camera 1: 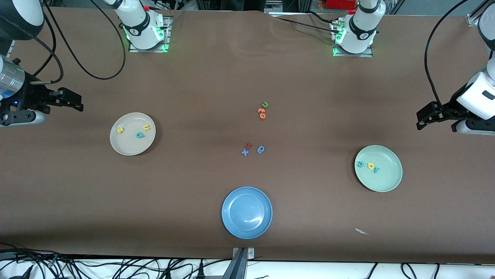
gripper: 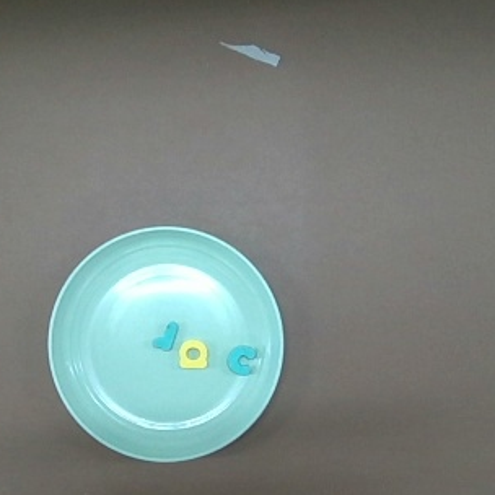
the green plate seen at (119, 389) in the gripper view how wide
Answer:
About 199 mm, judging by the image.
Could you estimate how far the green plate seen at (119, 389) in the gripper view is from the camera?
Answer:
The depth is 545 mm.
